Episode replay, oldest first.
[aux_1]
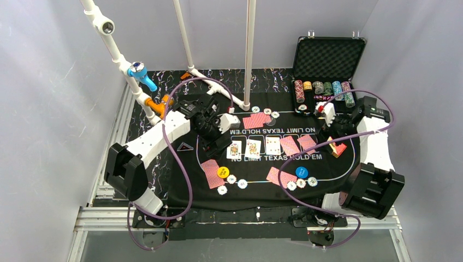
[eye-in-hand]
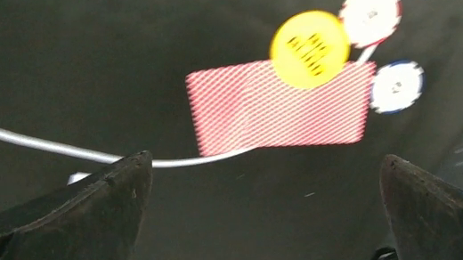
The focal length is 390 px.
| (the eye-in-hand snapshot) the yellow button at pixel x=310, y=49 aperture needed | 52 mm |
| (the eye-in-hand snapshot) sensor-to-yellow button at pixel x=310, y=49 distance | 253 mm |
